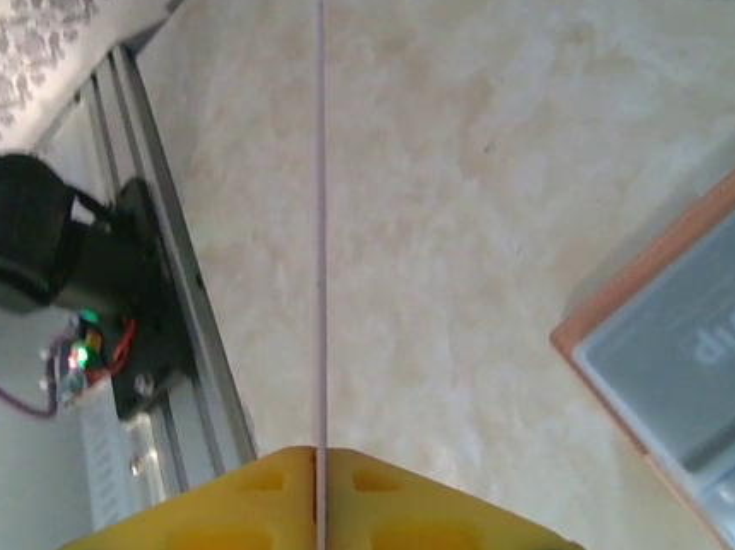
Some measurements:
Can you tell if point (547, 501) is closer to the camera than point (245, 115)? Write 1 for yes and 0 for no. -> 1
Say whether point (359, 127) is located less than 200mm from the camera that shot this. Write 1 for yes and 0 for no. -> 0
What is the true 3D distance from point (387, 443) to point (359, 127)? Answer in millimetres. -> 185mm
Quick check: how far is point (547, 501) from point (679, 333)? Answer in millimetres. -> 80mm
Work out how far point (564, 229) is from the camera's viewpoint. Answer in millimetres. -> 299mm
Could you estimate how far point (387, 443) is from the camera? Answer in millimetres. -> 318mm
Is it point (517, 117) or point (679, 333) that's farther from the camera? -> Point (517, 117)
